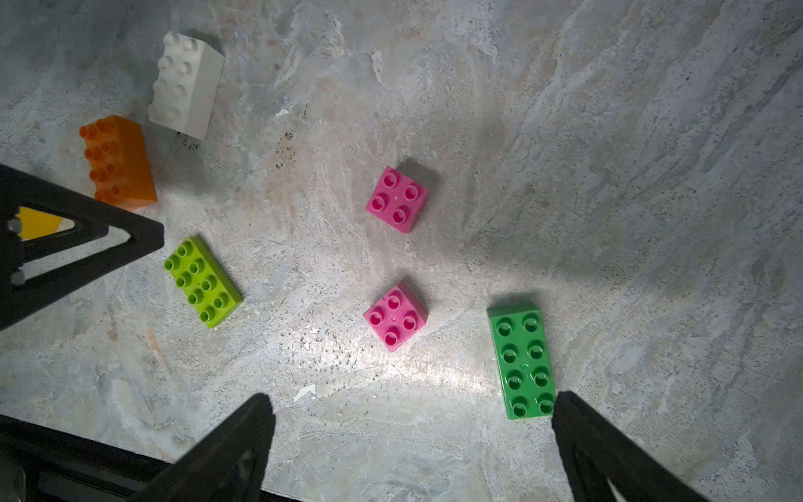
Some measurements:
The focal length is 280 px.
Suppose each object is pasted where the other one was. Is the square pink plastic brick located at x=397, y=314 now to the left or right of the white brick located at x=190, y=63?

left

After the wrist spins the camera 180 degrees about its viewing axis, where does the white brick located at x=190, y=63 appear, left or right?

right

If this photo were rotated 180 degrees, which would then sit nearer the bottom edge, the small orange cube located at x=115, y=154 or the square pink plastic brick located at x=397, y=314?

the small orange cube

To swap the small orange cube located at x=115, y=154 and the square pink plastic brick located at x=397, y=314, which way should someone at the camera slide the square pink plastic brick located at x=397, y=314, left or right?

left

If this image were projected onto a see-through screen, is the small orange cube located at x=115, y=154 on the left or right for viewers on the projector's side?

left

